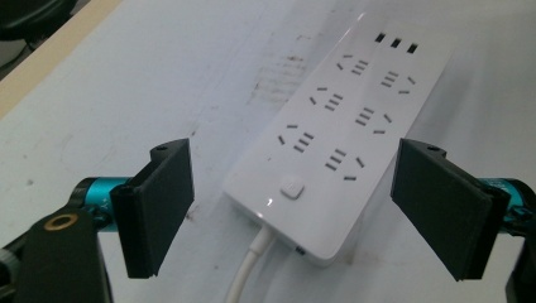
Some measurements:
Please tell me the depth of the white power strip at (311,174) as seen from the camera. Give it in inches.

about 7.1 in

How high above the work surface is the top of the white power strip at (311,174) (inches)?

about 1.2 in

